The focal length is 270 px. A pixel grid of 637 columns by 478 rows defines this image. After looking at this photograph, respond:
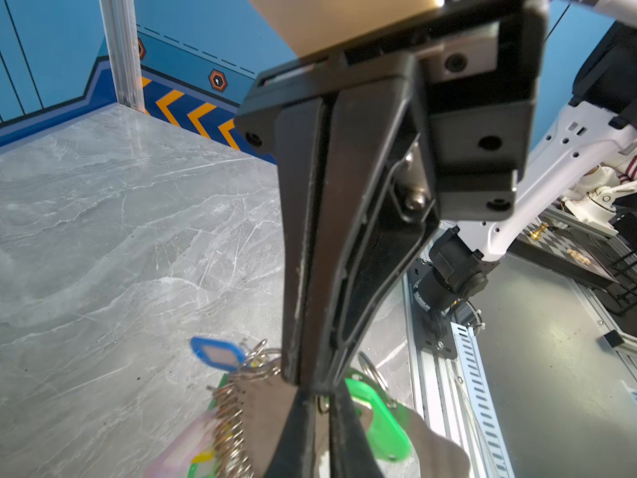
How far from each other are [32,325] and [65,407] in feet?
0.324

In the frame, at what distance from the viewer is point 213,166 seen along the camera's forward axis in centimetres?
57.7

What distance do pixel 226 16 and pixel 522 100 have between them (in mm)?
670

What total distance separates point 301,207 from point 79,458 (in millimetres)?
319

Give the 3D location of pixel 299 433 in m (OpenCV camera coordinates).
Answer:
(-0.005, 0.045, 0.067)

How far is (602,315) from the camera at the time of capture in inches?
26.01

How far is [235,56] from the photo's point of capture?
23.38 inches

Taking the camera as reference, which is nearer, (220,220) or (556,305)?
(220,220)

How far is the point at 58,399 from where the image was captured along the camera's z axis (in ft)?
0.855

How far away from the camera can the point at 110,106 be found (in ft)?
2.008

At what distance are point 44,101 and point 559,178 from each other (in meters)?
0.841

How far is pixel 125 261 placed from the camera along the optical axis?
373 millimetres

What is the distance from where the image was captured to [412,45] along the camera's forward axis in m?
0.081

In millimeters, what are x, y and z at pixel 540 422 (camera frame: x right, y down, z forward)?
(336, 258, 404)

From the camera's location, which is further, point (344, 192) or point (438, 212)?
point (438, 212)

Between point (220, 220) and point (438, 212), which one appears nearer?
point (438, 212)

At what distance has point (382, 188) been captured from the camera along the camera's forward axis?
0.075m
